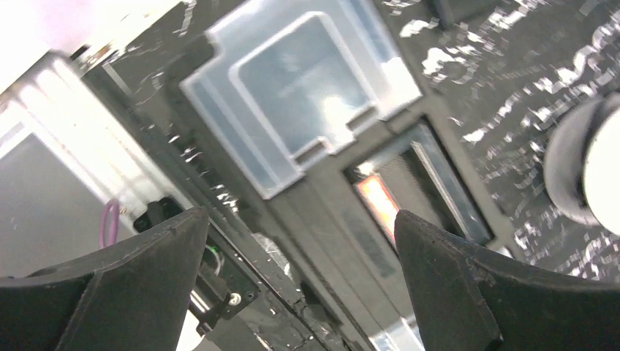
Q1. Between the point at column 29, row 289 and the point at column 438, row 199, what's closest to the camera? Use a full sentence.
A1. Between the point at column 29, row 289 and the point at column 438, row 199, the one closer to the camera is the point at column 29, row 289.

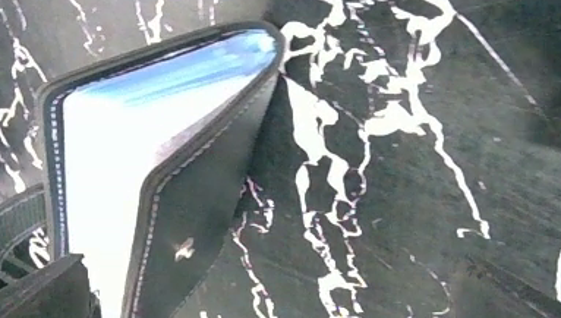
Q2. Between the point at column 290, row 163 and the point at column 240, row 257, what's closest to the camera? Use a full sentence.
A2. Between the point at column 290, row 163 and the point at column 240, row 257, the one closer to the camera is the point at column 290, row 163.

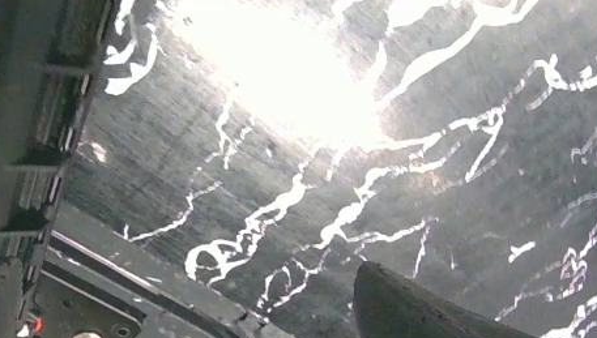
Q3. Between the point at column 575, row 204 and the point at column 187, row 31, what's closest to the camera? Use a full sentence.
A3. Between the point at column 575, row 204 and the point at column 187, row 31, the one closer to the camera is the point at column 187, row 31.

